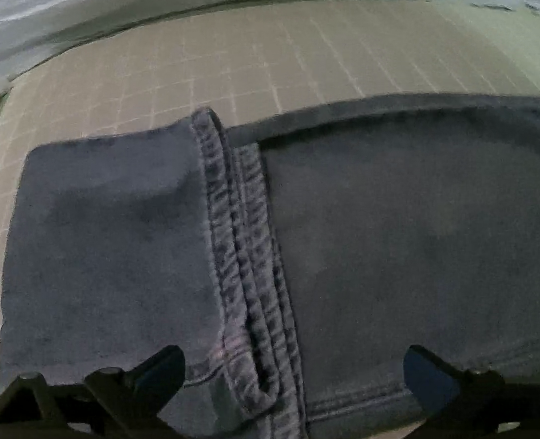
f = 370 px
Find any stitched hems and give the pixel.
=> (245, 260)
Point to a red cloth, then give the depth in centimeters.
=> This image doesn't seem to have a red cloth in it.
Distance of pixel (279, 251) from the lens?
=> Around 21.8 centimeters
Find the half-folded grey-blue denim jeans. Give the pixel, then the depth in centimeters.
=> (443, 225), 22.2 centimeters
